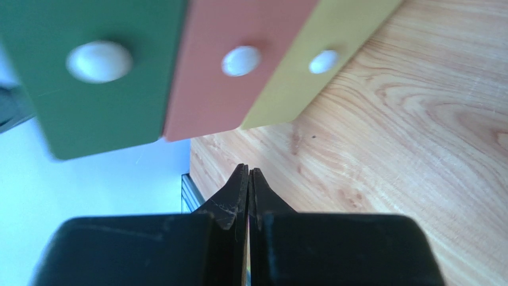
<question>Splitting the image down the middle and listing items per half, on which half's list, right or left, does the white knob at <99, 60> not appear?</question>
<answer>Right</answer>
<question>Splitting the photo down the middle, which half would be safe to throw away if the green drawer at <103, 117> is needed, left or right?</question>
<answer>Right</answer>
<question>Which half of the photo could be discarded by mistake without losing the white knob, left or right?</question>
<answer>Right</answer>
